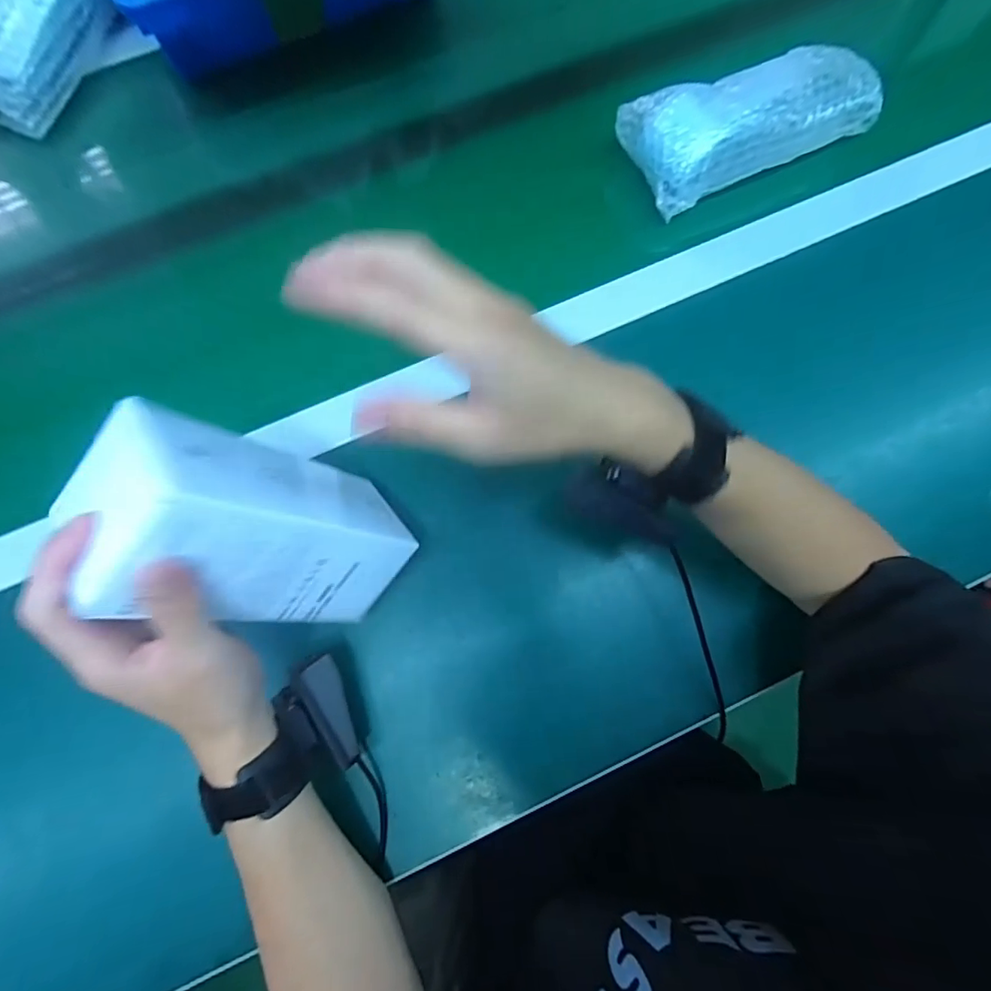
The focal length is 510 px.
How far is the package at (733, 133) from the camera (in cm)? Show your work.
Edge pixels: (637, 166), (870, 62)
True size ≈ 21.8 cm
Size in pixels = sqrt((870 - 637)^2 + (166 - 62)^2) = 255 px
Distance from the camera = focal length * true size / size in pixels = 510 * 21.8 / 255 = 43.6 cm
